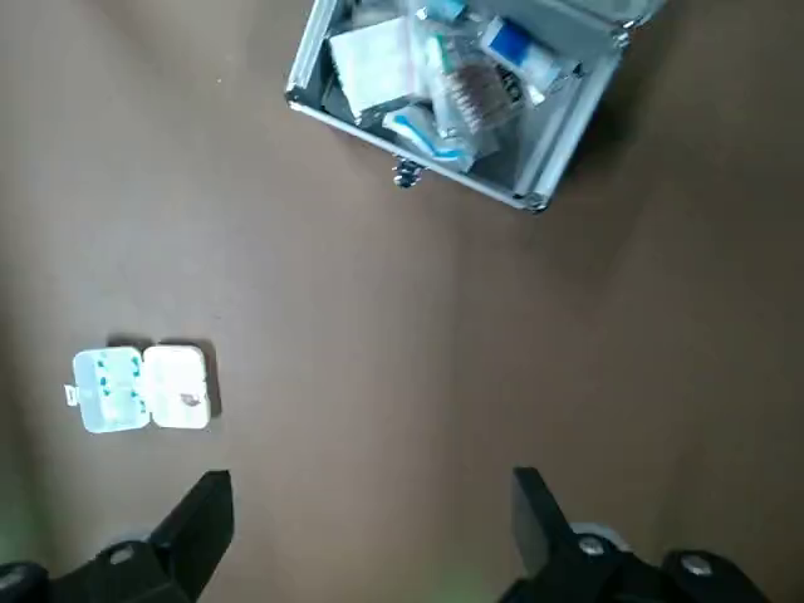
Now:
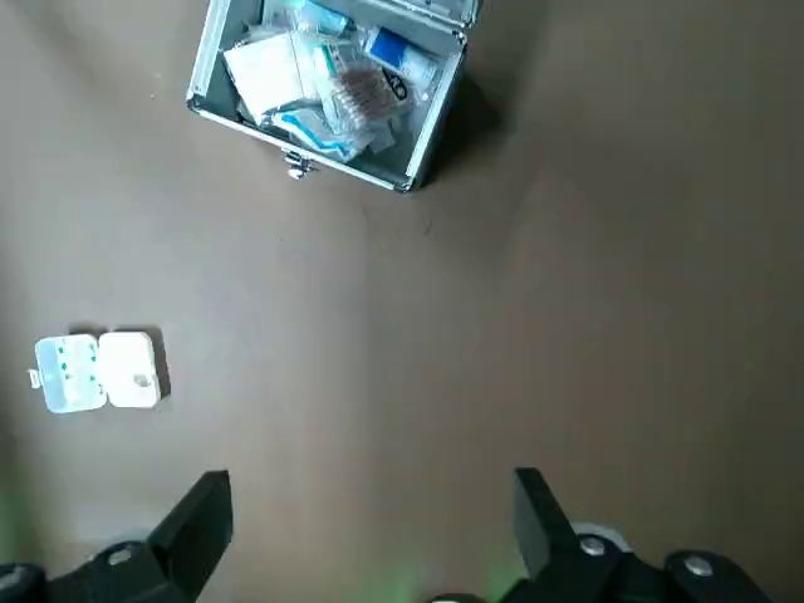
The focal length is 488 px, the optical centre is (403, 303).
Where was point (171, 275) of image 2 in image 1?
[230, 285]
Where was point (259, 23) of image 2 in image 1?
[359, 4]
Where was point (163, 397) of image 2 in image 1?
[214, 417]
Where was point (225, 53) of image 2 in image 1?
[331, 40]
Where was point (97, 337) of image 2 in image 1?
[141, 350]
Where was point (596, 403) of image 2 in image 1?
[693, 439]
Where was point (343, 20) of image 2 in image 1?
[458, 7]
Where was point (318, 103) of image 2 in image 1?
[426, 101]
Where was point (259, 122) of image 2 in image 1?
[358, 120]
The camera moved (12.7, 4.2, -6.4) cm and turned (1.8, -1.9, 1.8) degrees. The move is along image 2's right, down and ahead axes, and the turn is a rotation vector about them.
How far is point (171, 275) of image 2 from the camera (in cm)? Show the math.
Match in image 1: (230, 285)
Lens distortion: small
With the camera's turn undone = (230, 285) rotated by (-1.8, 1.9, -1.8) degrees = (248, 306)
Disparity in x = 248 - 171 = 77 px
Pixels from centre = 248 - 403 = -155 px
Depth = (focal length × move right - pixels from centre × move ahead) / disparity = (488 × 12.7 - (-155) × (-6.4)) / 77 = (6197.6 - 992) / 77 = 5205.6 / 77 = 67.6 cm
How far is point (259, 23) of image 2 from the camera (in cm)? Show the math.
Match in image 1: (359, 4)
Lens distortion: small
With the camera's turn undone = (359, 4) rotated by (-1.8, 1.9, -1.8) degrees = (367, 27)
Disparity in x = 367 - 259 = 108 px
Pixels from centre = 367 - 403 = -36 px
Depth = (focal length × move right - pixels from centre × move ahead) / disparity = (488 × 12.7 - (-36) × (-6.4)) / 108 = (6197.6 - 230.4) / 108 = 5967.2 / 108 = 55.3 cm
